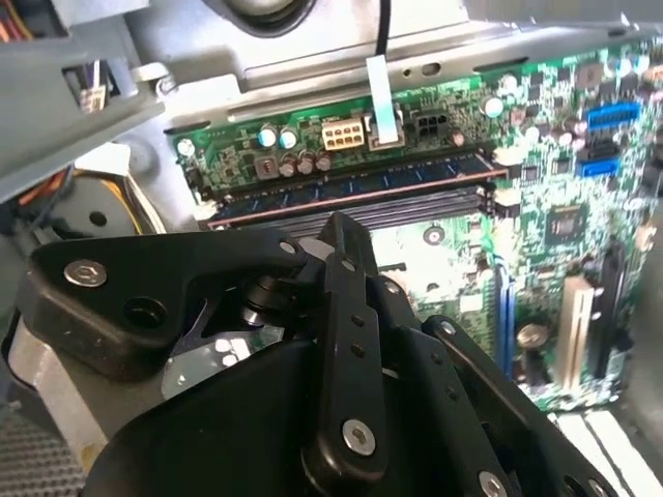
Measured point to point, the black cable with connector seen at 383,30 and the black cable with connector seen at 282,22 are 4.7 centimetres apart.
